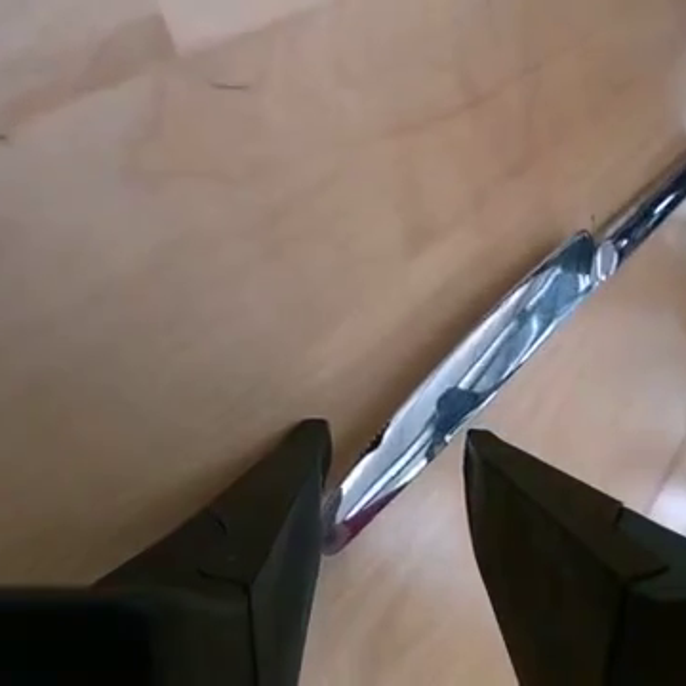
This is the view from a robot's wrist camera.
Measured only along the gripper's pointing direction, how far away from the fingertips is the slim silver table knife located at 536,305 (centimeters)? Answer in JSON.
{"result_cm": 3.2}

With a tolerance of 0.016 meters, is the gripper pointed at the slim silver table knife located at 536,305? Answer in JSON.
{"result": false}

